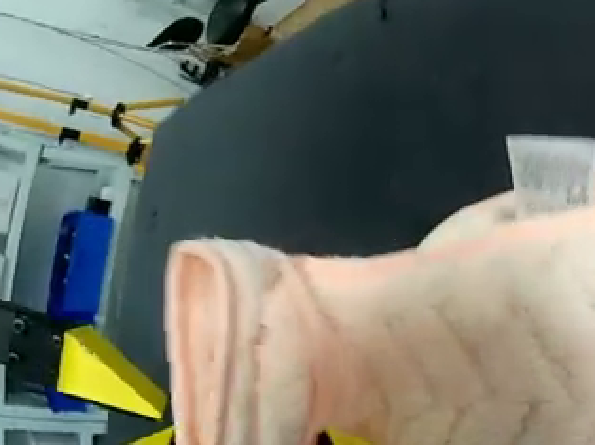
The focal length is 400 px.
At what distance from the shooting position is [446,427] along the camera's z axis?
117 mm

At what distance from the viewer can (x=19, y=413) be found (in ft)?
3.965

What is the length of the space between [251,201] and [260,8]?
5.226 feet

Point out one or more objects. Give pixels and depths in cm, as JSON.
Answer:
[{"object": "small white tag", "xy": [550, 169], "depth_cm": 13.8}, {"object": "towel", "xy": [546, 358], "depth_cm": 10.3}]

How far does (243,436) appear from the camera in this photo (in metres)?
0.091

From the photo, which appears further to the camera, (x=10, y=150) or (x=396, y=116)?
(x=10, y=150)

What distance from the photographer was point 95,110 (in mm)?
1702

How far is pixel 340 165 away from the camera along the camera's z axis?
0.242 m

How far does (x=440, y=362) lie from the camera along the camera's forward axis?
124 millimetres

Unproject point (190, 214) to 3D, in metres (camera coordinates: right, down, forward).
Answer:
(-0.105, -0.009, 0.386)

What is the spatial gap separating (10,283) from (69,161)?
631 mm

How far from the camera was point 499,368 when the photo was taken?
112 millimetres

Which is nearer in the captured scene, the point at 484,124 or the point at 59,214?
the point at 484,124

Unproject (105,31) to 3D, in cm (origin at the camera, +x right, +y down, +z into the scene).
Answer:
(-103.1, -114.6, 190.5)

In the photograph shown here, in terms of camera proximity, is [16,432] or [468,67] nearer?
[468,67]

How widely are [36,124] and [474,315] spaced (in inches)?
72.76

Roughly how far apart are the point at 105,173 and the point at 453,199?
6.135 feet

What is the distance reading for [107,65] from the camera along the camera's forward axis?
6.243 feet
